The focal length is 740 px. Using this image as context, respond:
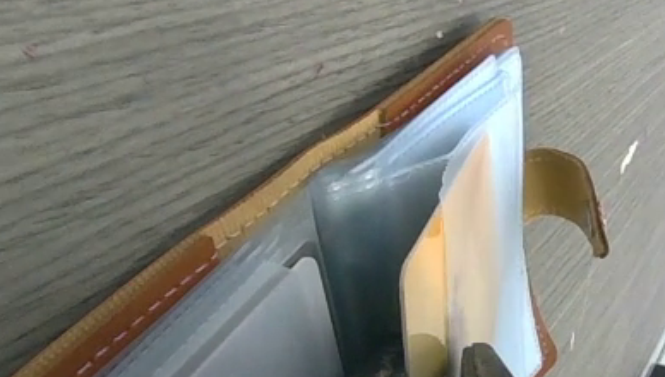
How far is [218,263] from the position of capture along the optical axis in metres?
0.109

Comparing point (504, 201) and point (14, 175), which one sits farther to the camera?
point (504, 201)

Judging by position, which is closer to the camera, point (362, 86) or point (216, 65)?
point (216, 65)

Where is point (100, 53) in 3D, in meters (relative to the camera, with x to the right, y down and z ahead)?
(-0.027, -0.015, 0.094)

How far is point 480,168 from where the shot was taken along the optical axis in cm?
14.5

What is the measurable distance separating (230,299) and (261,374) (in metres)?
0.013

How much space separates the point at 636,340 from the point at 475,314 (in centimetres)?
28.4

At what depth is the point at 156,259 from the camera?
103mm

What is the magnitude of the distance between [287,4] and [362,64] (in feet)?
0.075

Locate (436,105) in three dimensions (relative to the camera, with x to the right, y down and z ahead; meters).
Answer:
(0.020, -0.016, 0.145)

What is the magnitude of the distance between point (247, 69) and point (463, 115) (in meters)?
0.051

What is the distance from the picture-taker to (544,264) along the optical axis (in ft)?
0.778

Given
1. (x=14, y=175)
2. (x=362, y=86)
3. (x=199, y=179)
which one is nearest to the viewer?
(x=14, y=175)

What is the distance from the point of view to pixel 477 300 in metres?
0.145

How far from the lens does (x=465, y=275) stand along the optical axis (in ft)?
0.455

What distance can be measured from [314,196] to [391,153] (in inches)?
0.68

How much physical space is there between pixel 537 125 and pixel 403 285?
0.381ft

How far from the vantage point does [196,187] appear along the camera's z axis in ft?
0.354

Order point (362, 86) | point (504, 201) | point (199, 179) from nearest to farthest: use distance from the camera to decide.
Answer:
1. point (199, 179)
2. point (362, 86)
3. point (504, 201)

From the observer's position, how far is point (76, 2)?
0.296ft

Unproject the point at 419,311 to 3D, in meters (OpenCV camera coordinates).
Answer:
(0.014, 0.020, 0.120)

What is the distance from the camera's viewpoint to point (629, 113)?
30.6 cm
